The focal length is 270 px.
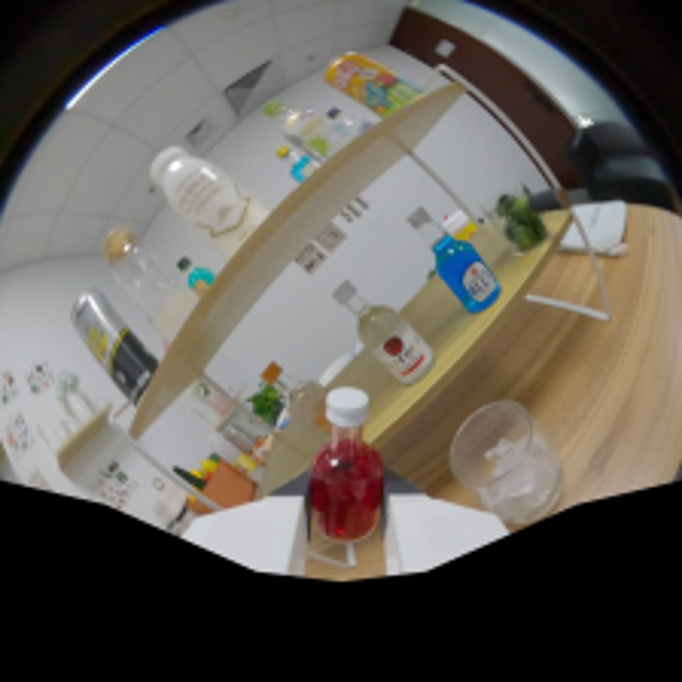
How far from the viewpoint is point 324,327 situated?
6.689ft

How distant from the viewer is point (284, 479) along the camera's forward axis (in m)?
0.267

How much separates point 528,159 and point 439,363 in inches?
123.01

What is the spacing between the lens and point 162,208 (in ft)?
5.539

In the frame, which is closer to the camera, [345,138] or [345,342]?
[345,138]

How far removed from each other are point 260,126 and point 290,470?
7.977 feet

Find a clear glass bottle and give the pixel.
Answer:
(135, 275)

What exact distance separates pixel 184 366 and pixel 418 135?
359 mm

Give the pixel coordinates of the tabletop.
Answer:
(610, 357)

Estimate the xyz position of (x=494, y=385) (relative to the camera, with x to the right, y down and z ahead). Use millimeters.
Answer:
(220, 61, 334)

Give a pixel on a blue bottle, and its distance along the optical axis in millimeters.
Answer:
(464, 272), 188 millimeters

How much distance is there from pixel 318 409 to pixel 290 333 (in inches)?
73.23

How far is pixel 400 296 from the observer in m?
2.018

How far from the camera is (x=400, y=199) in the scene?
1.821 metres

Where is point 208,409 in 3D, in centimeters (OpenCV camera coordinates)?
(-76.0, 38.2, 136.0)

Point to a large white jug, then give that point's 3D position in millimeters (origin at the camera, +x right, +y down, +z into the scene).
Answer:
(196,187), at (-111, -120, 155)

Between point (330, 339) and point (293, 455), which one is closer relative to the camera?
point (293, 455)

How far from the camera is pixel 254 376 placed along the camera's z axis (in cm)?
209.8

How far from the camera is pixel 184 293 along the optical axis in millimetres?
194

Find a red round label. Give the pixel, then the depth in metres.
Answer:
(394, 348), 0.200 metres

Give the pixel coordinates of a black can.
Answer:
[117, 351]

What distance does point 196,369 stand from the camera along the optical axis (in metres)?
0.303

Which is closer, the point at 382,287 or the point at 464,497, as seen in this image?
the point at 464,497
